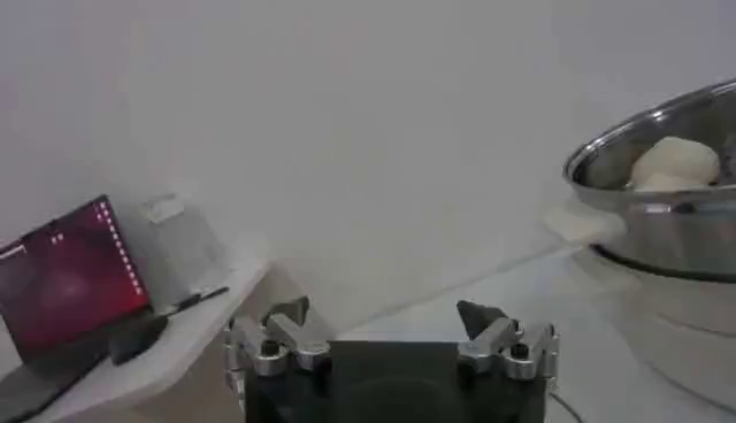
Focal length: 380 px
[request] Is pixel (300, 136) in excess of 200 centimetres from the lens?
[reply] no
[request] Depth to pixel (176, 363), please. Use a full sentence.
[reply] The camera sees pixel (176, 363) at a depth of 46.7 centimetres.
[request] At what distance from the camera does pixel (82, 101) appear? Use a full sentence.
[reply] The distance from the camera to pixel (82, 101) is 71.7 centimetres.
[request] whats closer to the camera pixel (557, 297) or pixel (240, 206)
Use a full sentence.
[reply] Of pixel (557, 297) and pixel (240, 206), the lower depth value goes to pixel (557, 297).
